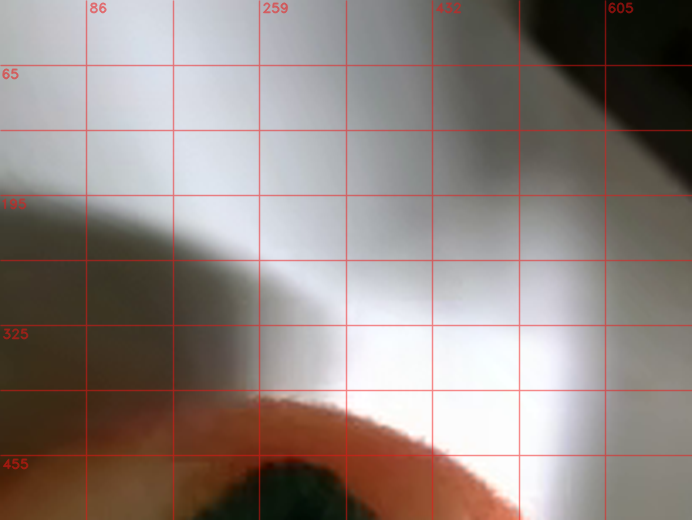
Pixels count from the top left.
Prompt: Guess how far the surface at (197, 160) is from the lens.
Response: 0.098 m

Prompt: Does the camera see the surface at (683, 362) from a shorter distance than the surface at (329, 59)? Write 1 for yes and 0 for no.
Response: 0

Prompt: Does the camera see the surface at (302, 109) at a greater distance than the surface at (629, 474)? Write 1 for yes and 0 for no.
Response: 0

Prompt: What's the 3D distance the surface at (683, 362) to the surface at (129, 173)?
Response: 0.077 m

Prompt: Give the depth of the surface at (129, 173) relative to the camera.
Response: 0.093 m

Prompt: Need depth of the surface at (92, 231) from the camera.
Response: 0.092 m

